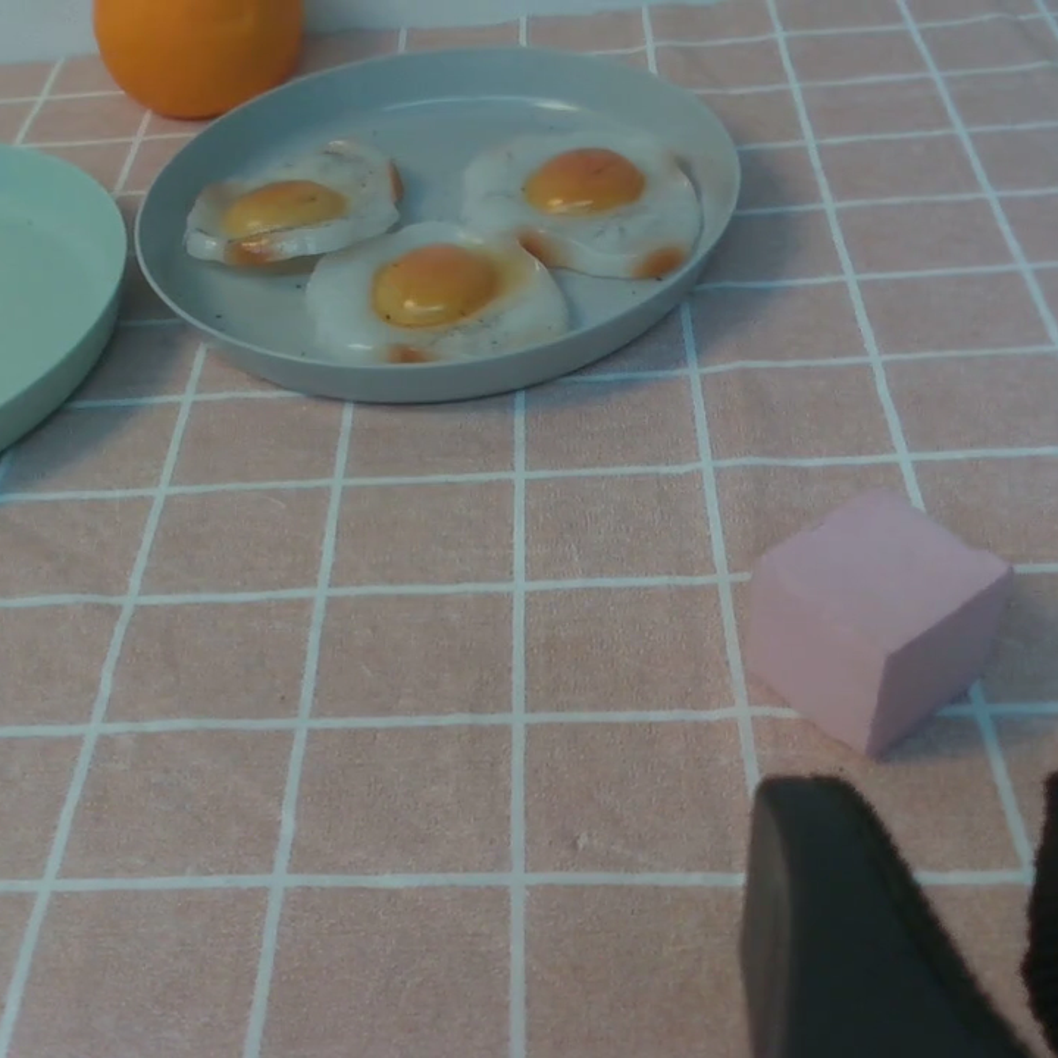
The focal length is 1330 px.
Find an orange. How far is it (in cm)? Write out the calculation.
Location: (197, 53)
Edges: (103, 59), (297, 59)
Apparent size = 297 - 103 = 194 px
Physical size ≈ 7.2 cm
Depth = focal length × physical size / apparent size = 1330 × 7.2 / 194 = 49.4 cm
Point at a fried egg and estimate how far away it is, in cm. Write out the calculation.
Location: (589, 193)
Edges: (463, 204), (700, 204)
Apparent size = 700 - 463 = 237 px
Physical size ≈ 7.5 cm
Depth = focal length × physical size / apparent size = 1330 × 7.5 / 237 = 42.1 cm
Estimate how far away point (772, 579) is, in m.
0.267
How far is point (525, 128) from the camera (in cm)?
47.1
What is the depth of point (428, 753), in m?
0.288
